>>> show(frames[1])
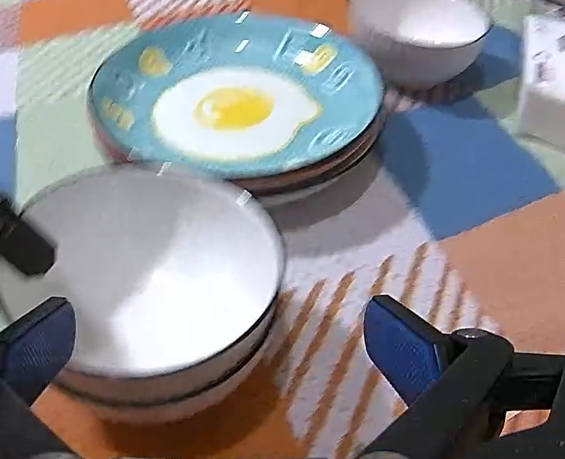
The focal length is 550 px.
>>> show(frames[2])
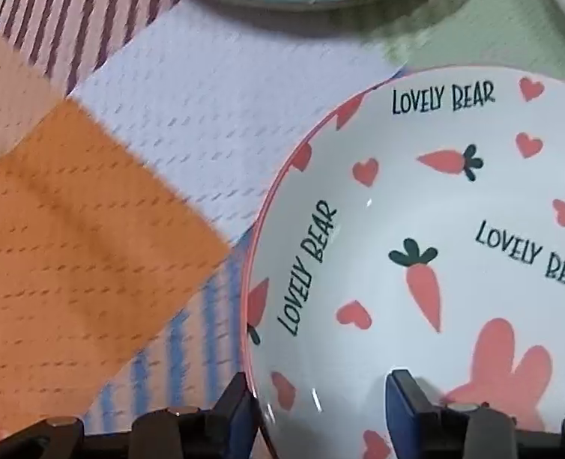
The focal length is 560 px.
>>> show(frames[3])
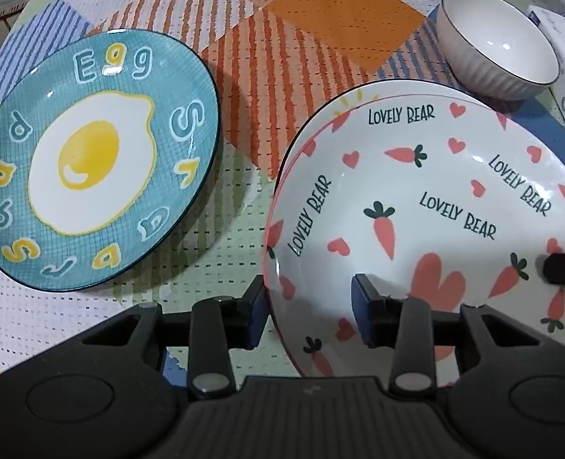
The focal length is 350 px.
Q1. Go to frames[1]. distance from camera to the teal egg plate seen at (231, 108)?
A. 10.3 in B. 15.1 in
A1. B.

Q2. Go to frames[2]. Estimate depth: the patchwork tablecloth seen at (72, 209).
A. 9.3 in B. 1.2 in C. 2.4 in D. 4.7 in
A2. A.

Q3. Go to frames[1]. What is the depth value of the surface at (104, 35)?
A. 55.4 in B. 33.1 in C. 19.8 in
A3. C.

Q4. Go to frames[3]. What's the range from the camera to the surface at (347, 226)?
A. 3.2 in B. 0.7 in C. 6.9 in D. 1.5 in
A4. C.

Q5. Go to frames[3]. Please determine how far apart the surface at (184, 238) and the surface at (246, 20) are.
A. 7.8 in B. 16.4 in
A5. A.

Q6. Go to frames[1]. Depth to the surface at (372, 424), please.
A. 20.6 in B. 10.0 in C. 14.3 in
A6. B.

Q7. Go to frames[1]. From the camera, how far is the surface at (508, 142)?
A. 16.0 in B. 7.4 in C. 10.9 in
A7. A.

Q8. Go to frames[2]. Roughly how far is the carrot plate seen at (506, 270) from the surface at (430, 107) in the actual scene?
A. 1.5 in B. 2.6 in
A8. B.

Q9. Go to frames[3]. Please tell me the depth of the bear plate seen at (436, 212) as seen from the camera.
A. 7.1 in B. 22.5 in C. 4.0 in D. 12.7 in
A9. A.

